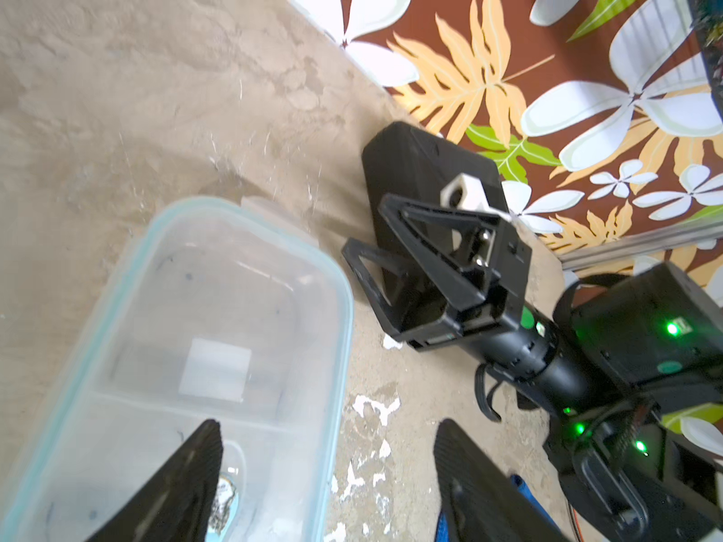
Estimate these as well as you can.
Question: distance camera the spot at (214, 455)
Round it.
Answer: 9 cm

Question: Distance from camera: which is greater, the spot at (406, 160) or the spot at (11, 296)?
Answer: The spot at (406, 160)

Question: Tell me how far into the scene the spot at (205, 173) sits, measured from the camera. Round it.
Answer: 24 cm

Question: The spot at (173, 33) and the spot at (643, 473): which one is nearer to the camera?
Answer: The spot at (643, 473)

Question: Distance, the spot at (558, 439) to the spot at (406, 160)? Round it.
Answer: 26 cm

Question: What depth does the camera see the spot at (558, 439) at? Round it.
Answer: 23 cm

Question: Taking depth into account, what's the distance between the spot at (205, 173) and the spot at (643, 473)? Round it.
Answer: 35 cm

